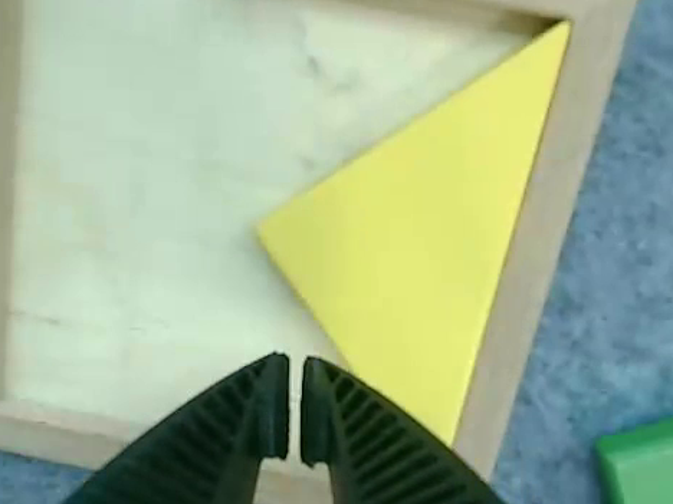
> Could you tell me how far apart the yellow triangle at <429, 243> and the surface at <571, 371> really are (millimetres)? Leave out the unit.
43
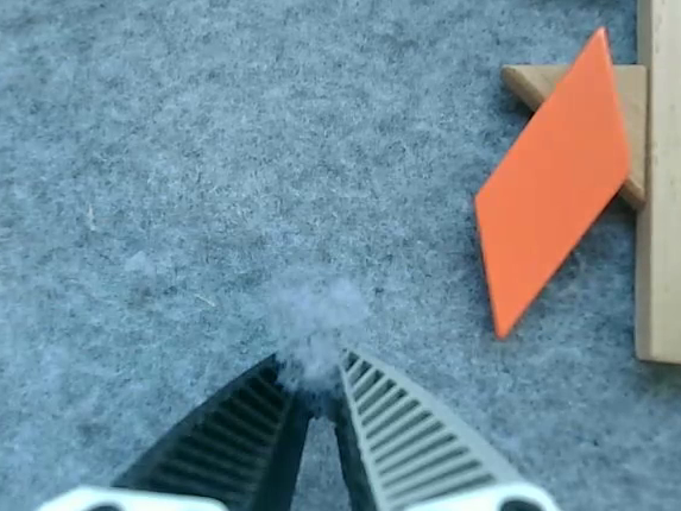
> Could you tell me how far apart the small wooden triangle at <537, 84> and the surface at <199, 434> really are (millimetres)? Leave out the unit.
105
